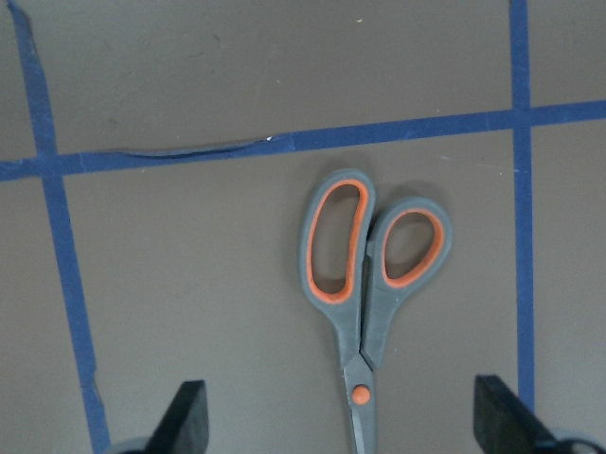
[request] Could you estimate how far the spot at (119, 185) is from the camera (inches)?
[reply] The spot at (119, 185) has a depth from the camera of 8.5 inches.
[request] Distance of the spot at (133, 315) relative to the spot at (102, 388) (inches)?
[reply] In the real scene, the spot at (102, 388) and the spot at (133, 315) are separated by 1.7 inches, point to point.
[request] depth of the spot at (97, 323)
I need it in inches.
[reply] From the viewpoint of this photo, the spot at (97, 323) is 8.8 inches away.
[request] How far off is the spot at (149, 259) from whoever took this picture (inches)?
[reply] The spot at (149, 259) lies at roughly 8.7 inches from the camera.
[request] Range to the spot at (10, 240) (inches)?
[reply] The image puts the spot at (10, 240) at a depth of 8.4 inches.
